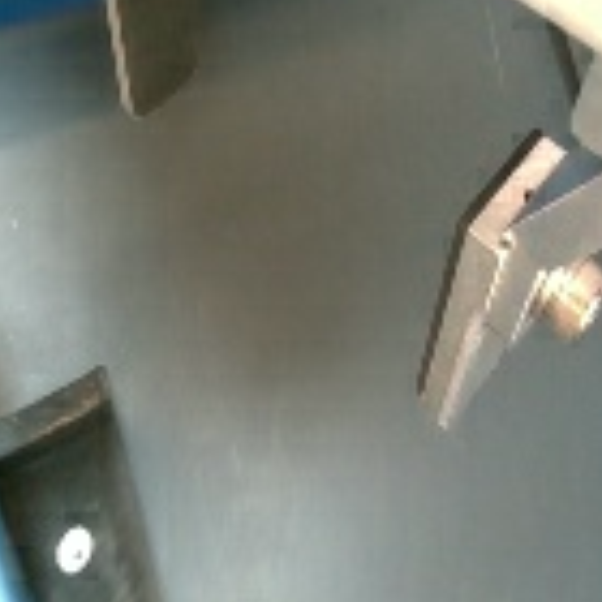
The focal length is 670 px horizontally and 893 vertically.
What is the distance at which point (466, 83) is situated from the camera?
28.2 cm

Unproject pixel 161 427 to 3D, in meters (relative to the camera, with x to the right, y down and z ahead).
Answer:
(-0.049, 0.033, 0.231)

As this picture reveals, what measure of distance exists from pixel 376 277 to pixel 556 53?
0.371ft

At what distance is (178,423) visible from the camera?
0.232m

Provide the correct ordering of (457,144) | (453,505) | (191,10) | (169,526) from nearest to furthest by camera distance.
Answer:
(191,10)
(169,526)
(453,505)
(457,144)

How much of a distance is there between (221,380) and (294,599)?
64mm

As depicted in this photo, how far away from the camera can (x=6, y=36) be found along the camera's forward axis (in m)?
0.237

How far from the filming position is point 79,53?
0.243m

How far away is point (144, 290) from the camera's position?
0.236 metres

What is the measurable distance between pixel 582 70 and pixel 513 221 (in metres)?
0.205

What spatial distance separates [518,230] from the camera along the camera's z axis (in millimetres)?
106

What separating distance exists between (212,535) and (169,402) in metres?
0.038

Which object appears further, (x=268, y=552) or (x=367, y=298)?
(x=367, y=298)

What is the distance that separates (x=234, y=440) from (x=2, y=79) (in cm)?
12.7

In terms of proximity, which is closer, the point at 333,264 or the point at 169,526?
the point at 169,526

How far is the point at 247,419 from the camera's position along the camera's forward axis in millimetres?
239

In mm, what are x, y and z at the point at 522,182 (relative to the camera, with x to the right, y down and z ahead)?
(35, -14, 111)

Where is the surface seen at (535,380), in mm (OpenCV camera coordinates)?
(92, 24, 270)

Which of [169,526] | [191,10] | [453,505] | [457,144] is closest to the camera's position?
[191,10]

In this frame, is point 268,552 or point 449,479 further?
point 449,479

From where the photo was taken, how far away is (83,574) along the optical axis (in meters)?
0.211

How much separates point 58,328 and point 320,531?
10.7 centimetres

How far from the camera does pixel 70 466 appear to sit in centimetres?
21.4
